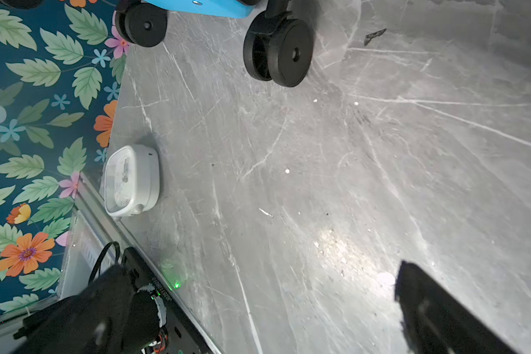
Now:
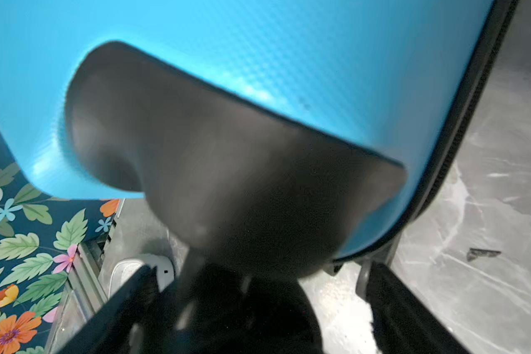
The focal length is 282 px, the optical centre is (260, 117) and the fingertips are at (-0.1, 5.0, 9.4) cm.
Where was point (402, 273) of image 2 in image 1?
[322, 76]
